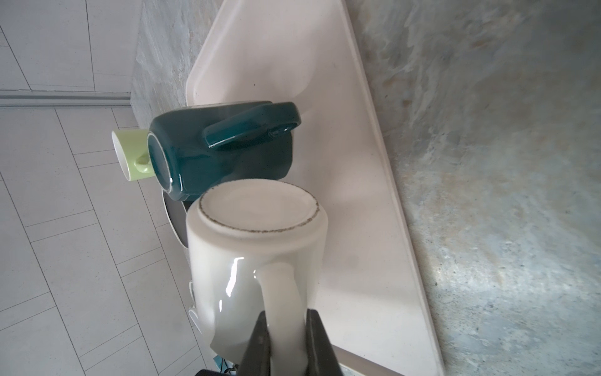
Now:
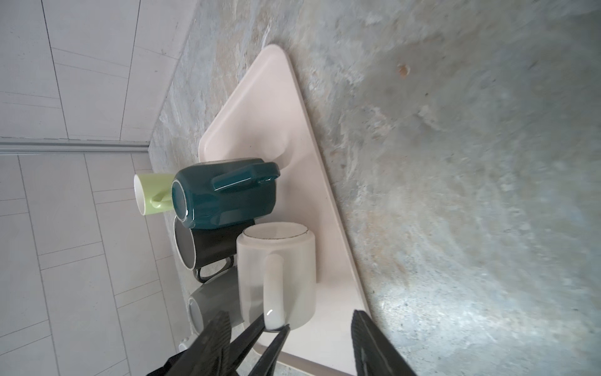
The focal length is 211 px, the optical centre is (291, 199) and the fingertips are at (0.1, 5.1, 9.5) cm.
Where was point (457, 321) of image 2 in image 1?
[586, 339]
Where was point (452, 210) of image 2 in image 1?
out of view
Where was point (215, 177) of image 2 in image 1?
[207, 127]
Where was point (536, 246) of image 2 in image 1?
out of view
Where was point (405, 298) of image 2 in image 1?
[491, 297]
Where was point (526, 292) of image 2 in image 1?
out of view
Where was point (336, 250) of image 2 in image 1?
[381, 227]
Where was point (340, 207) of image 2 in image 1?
[394, 167]
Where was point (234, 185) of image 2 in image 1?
[235, 138]
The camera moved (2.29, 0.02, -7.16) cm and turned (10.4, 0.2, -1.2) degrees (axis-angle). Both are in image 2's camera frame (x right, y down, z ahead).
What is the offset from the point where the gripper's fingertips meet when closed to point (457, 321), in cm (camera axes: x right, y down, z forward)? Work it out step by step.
Match in image 1: (586, 339)
Lens distortion: small
With the camera's turn undone = (586, 339) rotated by (-10.4, -0.2, 1.2) degrees = (627, 409)
Parallax in x = 627 − 457 = 170 px
Pixels from centre = 627 − 291 = 336 px
Depth = (focal length × move right − pixels from centre × move ahead) / parallax = (211 × 2.29 − 336 × (-7.16)) / 170 = (483.19 − (-2405.76)) / 170 = 2888.95 / 170 = 17.0 cm
Right of the camera ≈ 13.5 cm
Down from the camera ≈ 9.2 cm
Offset = (right, down, depth) − fingertips = (13.5, 9.2, 17.0) − (0.1, 5.1, 9.5) = (13.4, 4.1, 7.5) cm
Would the fingertips close on that exact spot? no
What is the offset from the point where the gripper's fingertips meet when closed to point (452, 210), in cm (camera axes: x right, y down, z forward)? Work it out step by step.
Match in image 1: out of view, so can't triangulate
Estimated depth ≈ 16.2 cm
Right of the camera = (x − centre x) × depth / focal length = (452 − 291) × 16.2 / 211 = 12.4 cm
Down from the camera = (y − centre y) × depth / focal length = (210 − 199) × 16.2 / 211 = 0.8 cm
Offset = (right, down, depth) − fingertips = (12.4, 0.8, 16.2) − (0.1, 5.1, 9.5) = (12.3, -4.3, 6.7) cm
Would the fingertips close on that exact spot? no
